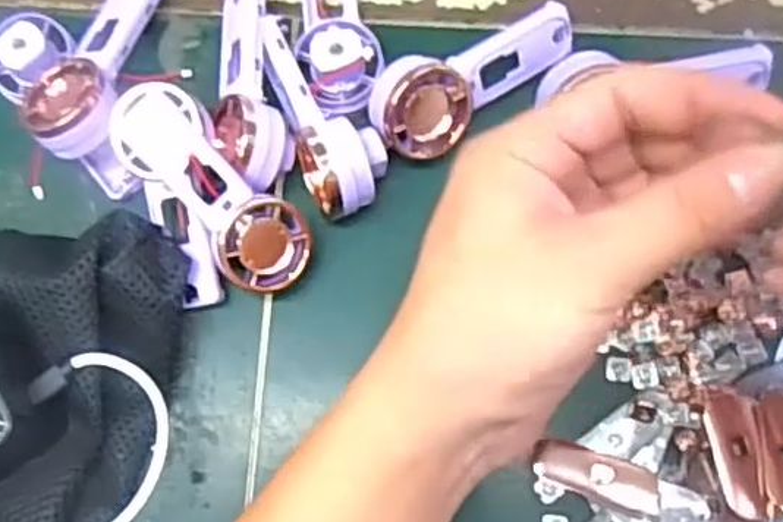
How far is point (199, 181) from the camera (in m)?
0.345
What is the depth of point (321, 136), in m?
0.354
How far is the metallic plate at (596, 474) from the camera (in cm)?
35.7
